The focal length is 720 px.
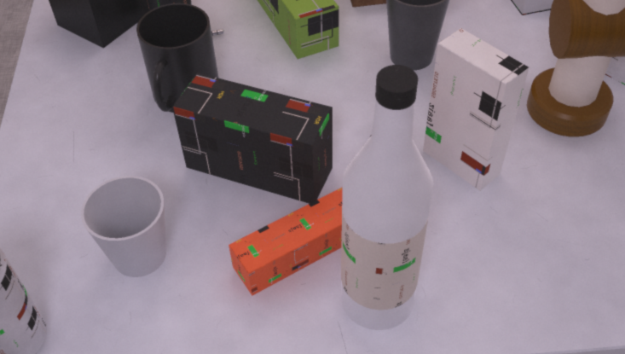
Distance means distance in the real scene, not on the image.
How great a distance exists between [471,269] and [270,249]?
21.5 centimetres

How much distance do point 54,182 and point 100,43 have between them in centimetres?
24.9

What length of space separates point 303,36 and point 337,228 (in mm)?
326

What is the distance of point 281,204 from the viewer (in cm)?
83.5

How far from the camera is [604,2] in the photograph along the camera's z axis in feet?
2.54

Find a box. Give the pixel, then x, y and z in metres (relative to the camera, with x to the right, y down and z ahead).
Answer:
[289,243], at (-0.024, 0.069, 0.746)

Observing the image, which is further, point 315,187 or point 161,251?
point 315,187

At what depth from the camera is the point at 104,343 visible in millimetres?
723

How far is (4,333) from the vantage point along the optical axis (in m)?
0.66

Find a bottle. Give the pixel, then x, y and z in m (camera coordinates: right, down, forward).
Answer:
[385, 210], at (0.059, 0.027, 0.583)

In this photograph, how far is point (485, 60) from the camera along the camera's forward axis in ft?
2.42

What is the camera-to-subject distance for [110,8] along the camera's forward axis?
1.00 metres

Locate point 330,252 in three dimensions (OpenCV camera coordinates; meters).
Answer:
(0.019, 0.081, 0.785)

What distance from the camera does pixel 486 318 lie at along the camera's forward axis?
73.3cm

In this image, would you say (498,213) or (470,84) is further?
(498,213)

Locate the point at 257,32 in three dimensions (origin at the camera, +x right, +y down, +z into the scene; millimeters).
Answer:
(-78, -206, 1040)

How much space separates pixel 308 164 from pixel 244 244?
112mm

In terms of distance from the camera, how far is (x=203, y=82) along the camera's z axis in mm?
822
